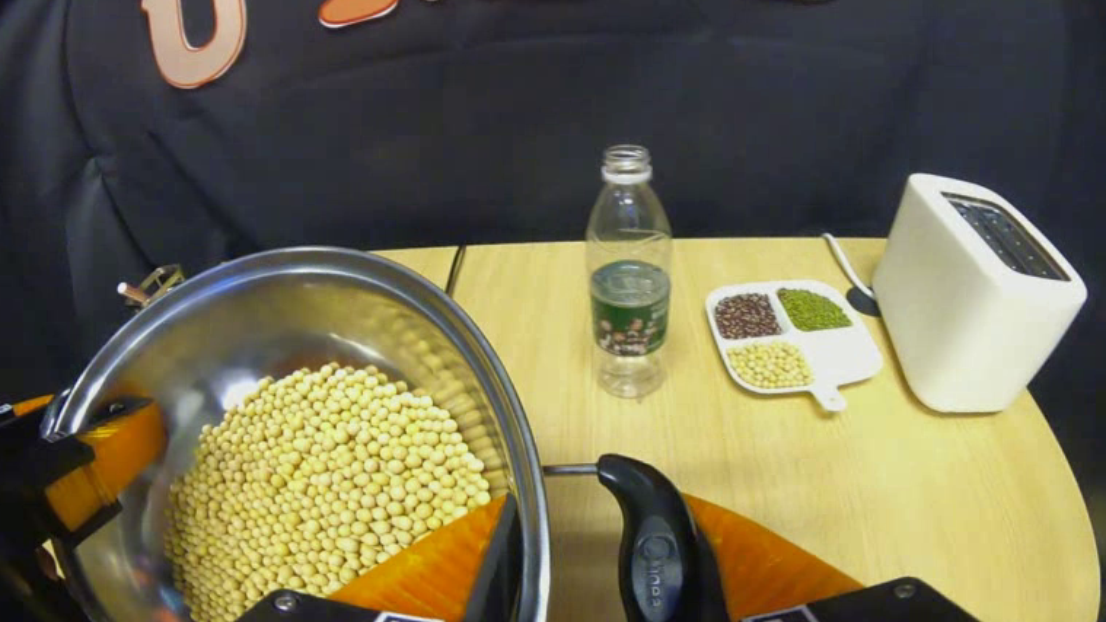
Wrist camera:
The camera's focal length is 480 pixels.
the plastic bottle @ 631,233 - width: 0.055 m.
